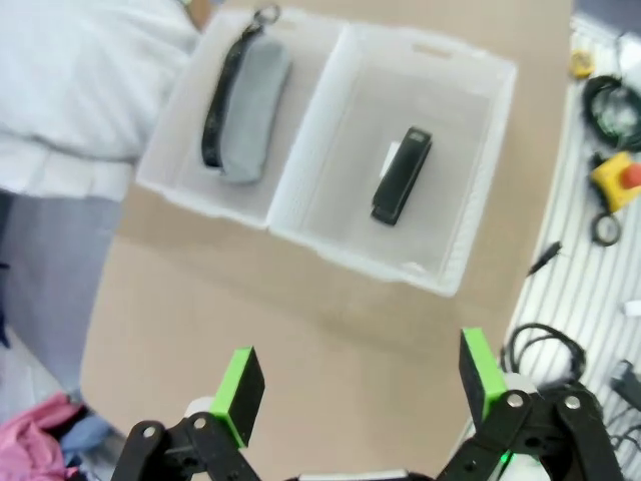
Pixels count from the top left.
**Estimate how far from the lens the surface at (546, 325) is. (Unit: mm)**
about 499 millimetres

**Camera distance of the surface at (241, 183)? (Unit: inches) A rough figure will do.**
about 19 inches

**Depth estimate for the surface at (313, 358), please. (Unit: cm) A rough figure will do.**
about 45 centimetres

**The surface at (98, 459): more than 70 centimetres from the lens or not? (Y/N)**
Y

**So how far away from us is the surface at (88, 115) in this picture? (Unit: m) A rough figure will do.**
about 0.49 metres

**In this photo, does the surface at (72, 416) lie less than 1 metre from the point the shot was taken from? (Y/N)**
N

